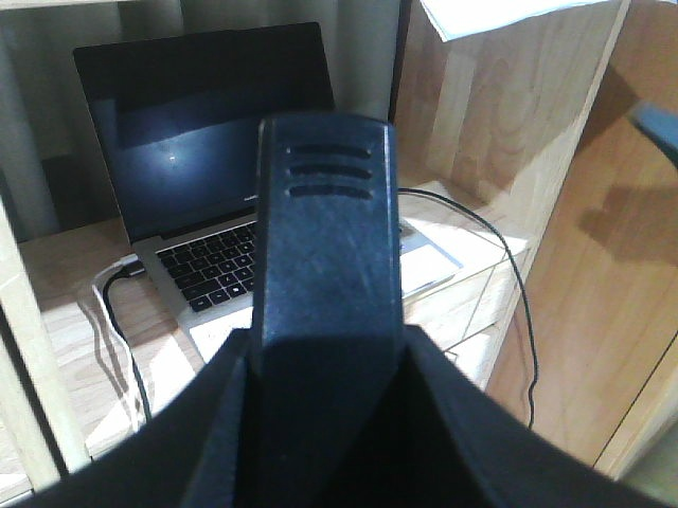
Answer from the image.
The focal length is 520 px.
Q1. i need the depth for the point at column 428, row 115
In centimeters, please. Tell me briefly.
A1. Approximately 82.3 centimeters.

Q2. i need the depth for the point at column 49, row 69
In centimeters, please. Tell me briefly.
A2. Depth: 61.2 centimeters.

Q3. Please determine whether the point at column 478, row 381 is closer to the camera than the point at column 134, row 472. (Y/N)
A3. N

Q4. between the point at column 22, row 470 and the point at column 360, row 53 which is further from camera
Tell me briefly.
A4. Probably the point at column 360, row 53.

